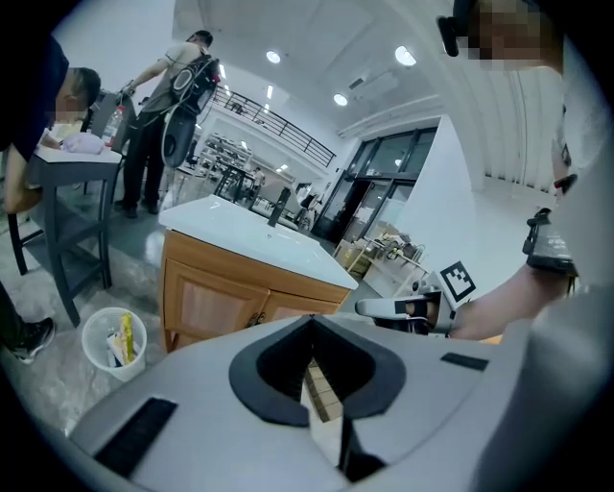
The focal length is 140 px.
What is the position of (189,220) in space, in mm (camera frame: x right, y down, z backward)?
(-271, -57, -274)

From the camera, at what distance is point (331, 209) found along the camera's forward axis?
472.3 centimetres

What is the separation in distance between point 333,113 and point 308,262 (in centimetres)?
657.2

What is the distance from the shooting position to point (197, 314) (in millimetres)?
342

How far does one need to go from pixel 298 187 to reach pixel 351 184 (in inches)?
90.82

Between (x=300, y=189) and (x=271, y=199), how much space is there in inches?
189.56

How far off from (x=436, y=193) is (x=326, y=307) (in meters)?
3.01

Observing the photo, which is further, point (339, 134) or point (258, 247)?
point (339, 134)

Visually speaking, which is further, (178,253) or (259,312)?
(259,312)

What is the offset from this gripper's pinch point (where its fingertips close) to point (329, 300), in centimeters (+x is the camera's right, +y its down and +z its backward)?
(6.5, 14.0, -38.2)

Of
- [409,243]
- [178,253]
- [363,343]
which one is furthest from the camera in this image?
[409,243]

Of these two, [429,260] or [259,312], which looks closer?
[259,312]

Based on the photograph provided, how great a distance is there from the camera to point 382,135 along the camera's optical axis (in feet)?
13.21

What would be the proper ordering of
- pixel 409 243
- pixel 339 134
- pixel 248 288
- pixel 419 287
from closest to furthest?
pixel 419 287, pixel 248 288, pixel 409 243, pixel 339 134

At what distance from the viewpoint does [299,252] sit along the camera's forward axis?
0.52m

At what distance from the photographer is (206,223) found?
1.037 ft

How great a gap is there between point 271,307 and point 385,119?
5867 millimetres

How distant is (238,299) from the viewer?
0.37m

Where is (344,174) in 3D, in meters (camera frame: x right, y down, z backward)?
(1.300, -2.566, -4.860)

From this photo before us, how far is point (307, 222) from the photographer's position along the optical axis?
5026mm

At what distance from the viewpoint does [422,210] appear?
2246 mm

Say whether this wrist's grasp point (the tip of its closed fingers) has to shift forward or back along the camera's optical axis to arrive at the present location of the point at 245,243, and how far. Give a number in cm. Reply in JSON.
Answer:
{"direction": "forward", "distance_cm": 22.9}

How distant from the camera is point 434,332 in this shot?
0.15 meters

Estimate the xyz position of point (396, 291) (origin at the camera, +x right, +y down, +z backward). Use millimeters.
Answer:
(1417, 745, -2082)

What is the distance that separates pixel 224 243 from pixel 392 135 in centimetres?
584.4

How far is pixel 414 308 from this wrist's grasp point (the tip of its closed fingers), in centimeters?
16.2

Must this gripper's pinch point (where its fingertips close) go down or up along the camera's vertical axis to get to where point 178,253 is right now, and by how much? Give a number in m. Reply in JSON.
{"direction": "up", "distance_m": 0.036}
